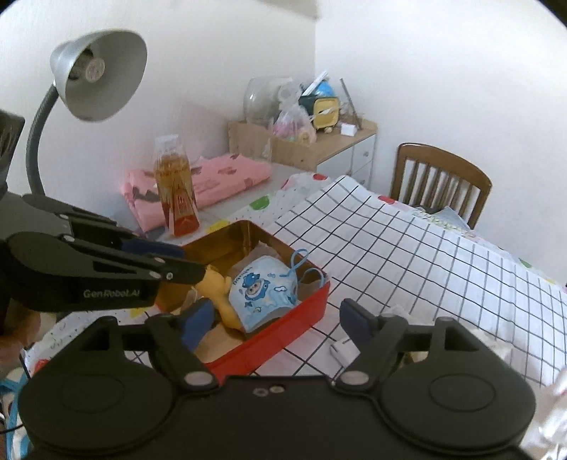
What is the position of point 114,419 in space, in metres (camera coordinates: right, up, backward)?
(-0.033, -0.036, -0.036)

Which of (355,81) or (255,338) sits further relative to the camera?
(355,81)

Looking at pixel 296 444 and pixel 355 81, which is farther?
pixel 355 81

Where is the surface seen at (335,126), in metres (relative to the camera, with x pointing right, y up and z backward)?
(0.252, 0.517, -1.081)

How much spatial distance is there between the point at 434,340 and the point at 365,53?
131.0cm

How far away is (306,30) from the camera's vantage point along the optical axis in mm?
954

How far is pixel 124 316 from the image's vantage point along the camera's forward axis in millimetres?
333

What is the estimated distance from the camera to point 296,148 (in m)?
0.741

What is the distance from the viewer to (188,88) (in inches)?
26.86

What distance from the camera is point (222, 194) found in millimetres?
604

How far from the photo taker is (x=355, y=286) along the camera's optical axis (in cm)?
39.2

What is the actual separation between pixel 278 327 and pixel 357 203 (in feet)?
1.305

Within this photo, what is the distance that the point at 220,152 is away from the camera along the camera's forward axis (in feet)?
2.954

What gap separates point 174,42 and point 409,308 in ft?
2.855

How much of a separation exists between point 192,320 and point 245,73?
973 mm

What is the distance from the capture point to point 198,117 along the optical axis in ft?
2.506

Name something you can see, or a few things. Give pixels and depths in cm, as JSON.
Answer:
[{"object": "orange drink bottle", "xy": [177, 191], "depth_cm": 44.3}, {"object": "blue cartoon face mask", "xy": [262, 294], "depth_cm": 30.9}, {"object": "yellow plush toy", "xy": [222, 294], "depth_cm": 33.8}, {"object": "red tin box", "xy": [284, 340], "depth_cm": 29.9}, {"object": "desk lamp", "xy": [96, 71], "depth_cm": 24.5}, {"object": "wooden chair", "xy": [439, 177], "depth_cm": 101.2}]

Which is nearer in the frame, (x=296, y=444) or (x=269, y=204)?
(x=296, y=444)
